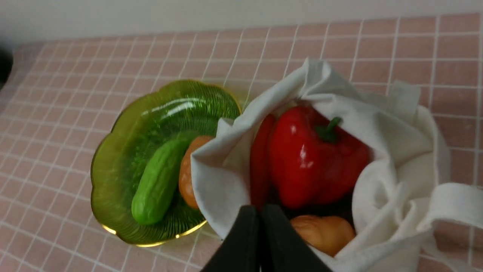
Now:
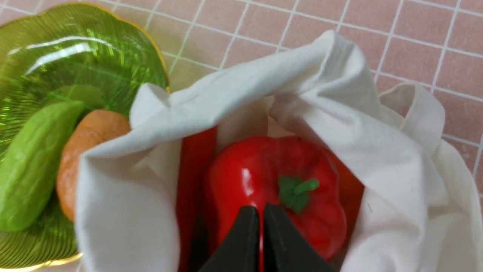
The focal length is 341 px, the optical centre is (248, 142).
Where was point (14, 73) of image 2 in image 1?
[141, 130]
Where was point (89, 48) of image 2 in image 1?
[187, 106]
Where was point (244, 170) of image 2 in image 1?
[292, 127]
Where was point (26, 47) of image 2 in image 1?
[149, 112]
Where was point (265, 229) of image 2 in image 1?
on the gripper
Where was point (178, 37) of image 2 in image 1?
[243, 90]
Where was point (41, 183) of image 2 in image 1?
[166, 189]
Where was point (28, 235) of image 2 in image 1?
[158, 229]
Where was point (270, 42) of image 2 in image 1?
hidden
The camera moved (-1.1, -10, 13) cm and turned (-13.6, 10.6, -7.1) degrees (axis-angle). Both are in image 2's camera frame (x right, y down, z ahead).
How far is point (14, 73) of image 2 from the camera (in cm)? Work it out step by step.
Match in image 1: (141, 130)
Lens distortion: small
With the camera's turn undone = (141, 130) rotated by (13.6, -10.6, 7.1) degrees = (68, 23)
Disparity in x = 68 - 14 = 54 px
Pixels from centre = 68 - 248 = -180 px
Depth = (focal length * move right - pixels from centre * move ahead) / disparity = (341 * (-1.1) - (-180) * 13) / 54 = (-375.1 - (-2340)) / 54 = 1964.9 / 54 = 36.4 cm
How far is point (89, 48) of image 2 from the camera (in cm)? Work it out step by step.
Match in image 1: (187, 106)
Lens distortion: small
With the camera's turn undone = (187, 106) rotated by (13.6, -10.6, 7.1) degrees = (124, 3)
Disparity in y = 3 - 48 = -45 px
Pixels from centre = 3 - 142 = -139 px
Depth = (focal length * move down - pixels from centre * move ahead) / disparity = (341 * (-10) - (-139) * 13) / (-45) = (-3410 - (-1807)) / (-45) = -1603 / (-45) = 35.6 cm
